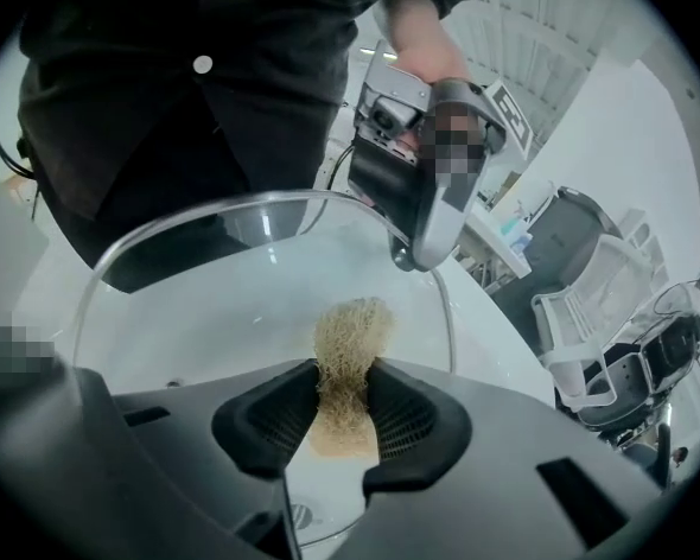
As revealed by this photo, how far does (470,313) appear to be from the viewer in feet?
0.719

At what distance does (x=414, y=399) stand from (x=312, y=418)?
0.072 metres

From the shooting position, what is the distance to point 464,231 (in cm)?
67.1

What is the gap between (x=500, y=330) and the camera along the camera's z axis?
219 mm

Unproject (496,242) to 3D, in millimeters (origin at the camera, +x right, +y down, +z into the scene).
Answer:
(559, -134, 570)

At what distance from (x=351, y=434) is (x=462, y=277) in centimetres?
25.4

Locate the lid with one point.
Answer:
[205, 313]

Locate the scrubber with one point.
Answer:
(348, 373)

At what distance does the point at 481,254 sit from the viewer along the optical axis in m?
0.673

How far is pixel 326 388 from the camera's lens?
98 mm

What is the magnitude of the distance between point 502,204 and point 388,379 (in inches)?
68.71

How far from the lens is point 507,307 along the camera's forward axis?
964mm

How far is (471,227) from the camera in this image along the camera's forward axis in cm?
60.5

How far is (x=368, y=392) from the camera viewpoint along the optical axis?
0.320 feet

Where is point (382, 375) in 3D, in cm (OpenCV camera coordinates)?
(1.7, 5.1, 9.0)
